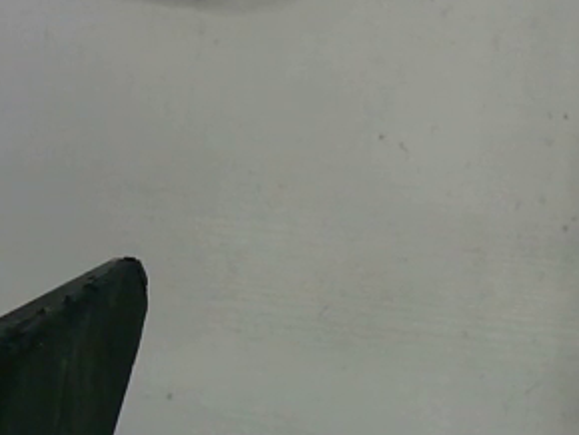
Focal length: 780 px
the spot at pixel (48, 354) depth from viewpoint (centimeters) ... 11.3
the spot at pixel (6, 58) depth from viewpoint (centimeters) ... 42.1
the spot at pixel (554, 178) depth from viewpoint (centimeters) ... 37.4
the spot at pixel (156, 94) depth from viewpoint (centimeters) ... 40.7
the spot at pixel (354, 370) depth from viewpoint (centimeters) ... 36.5
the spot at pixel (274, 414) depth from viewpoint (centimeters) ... 36.4
